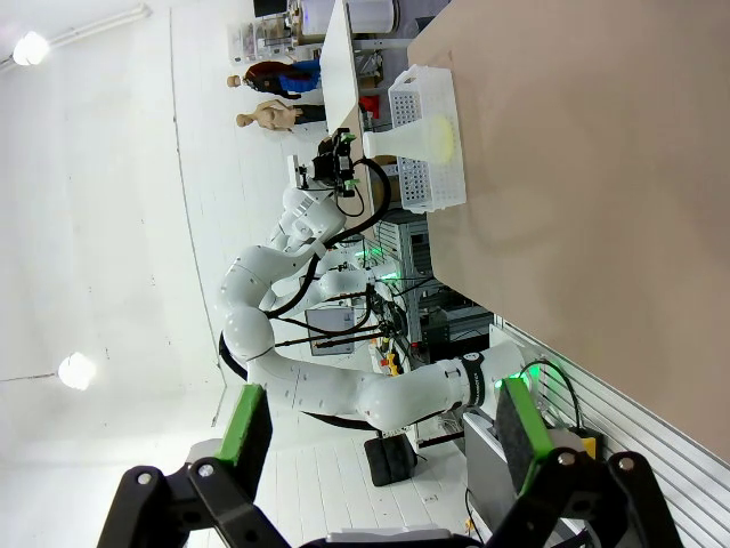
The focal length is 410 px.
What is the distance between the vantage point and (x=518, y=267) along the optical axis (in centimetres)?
63.1

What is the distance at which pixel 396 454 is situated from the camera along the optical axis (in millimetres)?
2667

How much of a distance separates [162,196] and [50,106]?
6.198 ft

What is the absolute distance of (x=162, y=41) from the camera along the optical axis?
3717 mm

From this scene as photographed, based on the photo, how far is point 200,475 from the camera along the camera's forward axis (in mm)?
93

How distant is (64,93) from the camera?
3.473 metres

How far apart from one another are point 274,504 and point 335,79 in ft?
8.641

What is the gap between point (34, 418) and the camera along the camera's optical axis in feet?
11.525

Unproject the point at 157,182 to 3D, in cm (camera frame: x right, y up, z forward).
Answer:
(-225.3, 107.9, 400.9)

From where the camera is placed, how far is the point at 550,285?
0.550 m

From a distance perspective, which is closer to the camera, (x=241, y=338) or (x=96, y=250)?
(x=241, y=338)

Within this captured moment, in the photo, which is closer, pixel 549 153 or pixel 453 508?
pixel 549 153

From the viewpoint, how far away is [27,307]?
3700 millimetres

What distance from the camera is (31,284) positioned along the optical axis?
12.105ft

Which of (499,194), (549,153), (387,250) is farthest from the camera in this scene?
(387,250)

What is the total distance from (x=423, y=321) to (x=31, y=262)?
14.603 feet

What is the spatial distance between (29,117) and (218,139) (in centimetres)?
246.9

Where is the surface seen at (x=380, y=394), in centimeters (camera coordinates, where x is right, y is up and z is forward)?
(2.8, -22.4, 80.4)

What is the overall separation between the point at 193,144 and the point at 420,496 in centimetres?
398.9

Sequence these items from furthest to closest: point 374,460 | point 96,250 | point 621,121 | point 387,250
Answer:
point 96,250 → point 374,460 → point 387,250 → point 621,121

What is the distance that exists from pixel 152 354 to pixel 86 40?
383.1cm

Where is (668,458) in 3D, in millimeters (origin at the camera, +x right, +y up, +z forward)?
(458, -267, 465)

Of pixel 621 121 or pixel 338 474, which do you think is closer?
pixel 621 121
